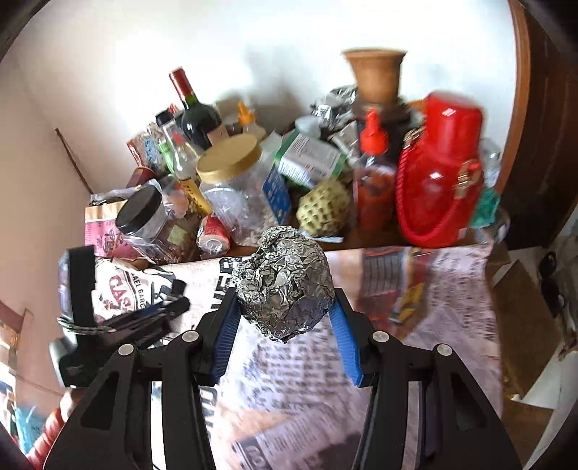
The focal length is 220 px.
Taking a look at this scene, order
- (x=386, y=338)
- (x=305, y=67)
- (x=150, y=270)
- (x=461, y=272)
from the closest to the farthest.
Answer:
1. (x=386, y=338)
2. (x=461, y=272)
3. (x=150, y=270)
4. (x=305, y=67)

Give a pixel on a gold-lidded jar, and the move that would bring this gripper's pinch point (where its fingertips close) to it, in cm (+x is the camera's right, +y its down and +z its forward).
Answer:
[234,180], offset (-6.0, -10.8, 13.6)

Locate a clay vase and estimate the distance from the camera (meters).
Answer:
[375, 72], 0.192 meters

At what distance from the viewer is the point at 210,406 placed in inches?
8.72

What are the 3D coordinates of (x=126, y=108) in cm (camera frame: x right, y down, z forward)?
(-45.7, -38.3, 45.1)

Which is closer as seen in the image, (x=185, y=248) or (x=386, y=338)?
(x=386, y=338)

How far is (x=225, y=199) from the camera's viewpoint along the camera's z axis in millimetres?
293

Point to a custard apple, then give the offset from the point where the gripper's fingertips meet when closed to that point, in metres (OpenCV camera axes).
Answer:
(323, 209), offset (0.054, -0.076, 0.165)

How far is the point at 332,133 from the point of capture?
1.385 ft

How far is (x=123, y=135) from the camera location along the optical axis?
52.4 centimetres

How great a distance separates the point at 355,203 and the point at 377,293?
131 mm

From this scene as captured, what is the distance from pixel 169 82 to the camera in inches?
15.95

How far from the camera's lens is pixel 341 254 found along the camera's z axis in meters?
0.304

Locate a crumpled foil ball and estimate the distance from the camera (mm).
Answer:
(285,278), 109 mm

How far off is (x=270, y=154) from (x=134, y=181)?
1.381ft

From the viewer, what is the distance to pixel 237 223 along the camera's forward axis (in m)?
0.336

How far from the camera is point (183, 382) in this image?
5.3cm

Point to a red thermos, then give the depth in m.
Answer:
[440,173], 0.174 m

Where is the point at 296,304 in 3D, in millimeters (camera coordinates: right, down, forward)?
(7, 32, 104)

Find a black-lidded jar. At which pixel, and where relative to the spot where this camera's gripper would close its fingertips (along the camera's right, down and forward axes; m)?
[144,217], offset (-0.202, -0.068, 0.150)

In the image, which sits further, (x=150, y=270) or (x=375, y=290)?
(x=150, y=270)

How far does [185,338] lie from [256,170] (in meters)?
0.233

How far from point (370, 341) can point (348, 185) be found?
328 millimetres
